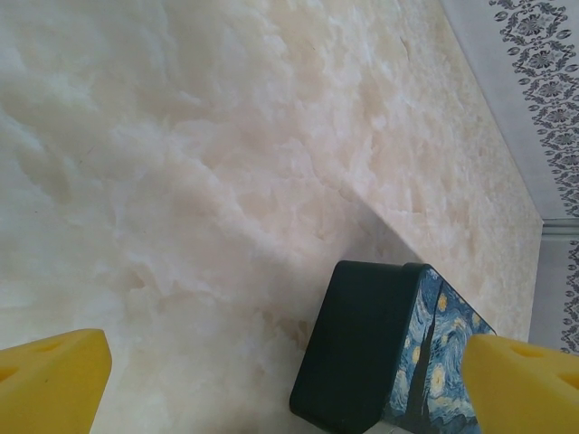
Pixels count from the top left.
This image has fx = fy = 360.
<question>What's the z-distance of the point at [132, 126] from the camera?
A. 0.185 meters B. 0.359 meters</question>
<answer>A.</answer>
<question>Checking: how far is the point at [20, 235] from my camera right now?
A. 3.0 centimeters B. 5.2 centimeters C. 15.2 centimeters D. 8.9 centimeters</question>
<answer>C.</answer>
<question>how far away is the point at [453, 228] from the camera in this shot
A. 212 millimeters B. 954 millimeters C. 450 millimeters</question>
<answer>C.</answer>
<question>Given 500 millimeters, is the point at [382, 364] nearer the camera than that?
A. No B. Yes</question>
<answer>B.</answer>
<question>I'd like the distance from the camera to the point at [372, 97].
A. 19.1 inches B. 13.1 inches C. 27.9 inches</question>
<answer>B.</answer>
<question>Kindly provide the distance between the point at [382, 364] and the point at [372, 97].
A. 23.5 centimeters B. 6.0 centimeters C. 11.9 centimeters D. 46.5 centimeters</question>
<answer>A.</answer>
